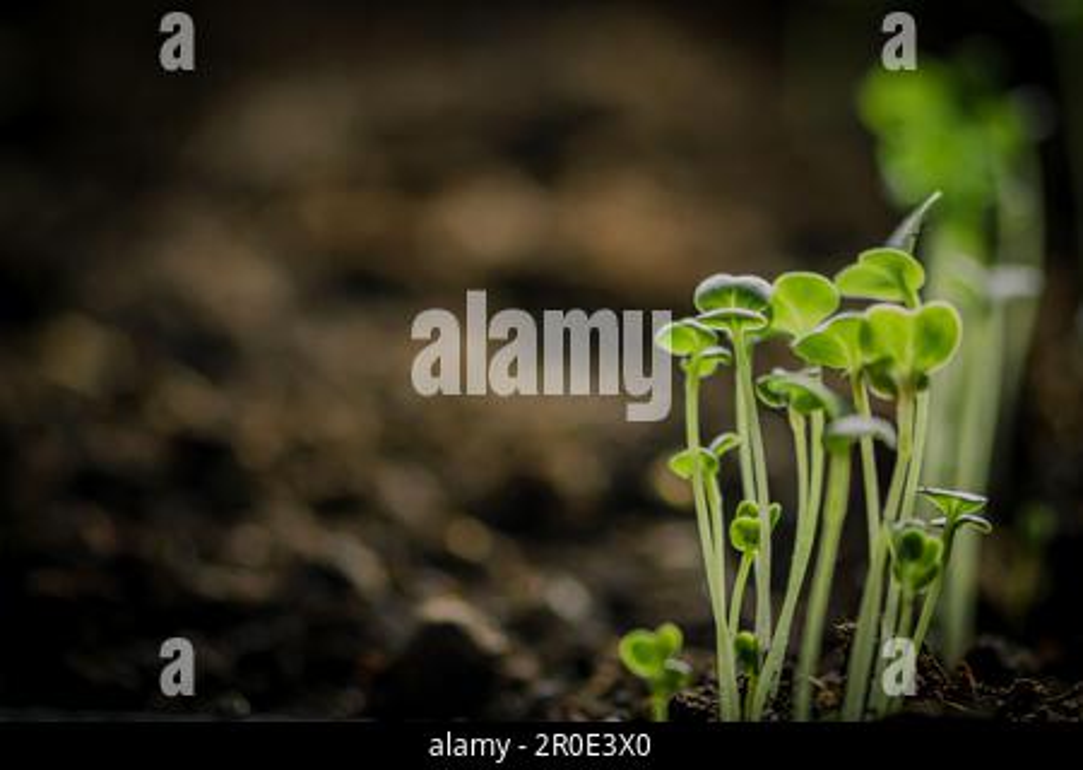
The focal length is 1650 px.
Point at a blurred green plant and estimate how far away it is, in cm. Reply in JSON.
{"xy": [966, 263], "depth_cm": 22.5}
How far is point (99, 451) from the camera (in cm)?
25.1
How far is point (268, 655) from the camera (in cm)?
19.9
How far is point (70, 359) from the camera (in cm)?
28.6
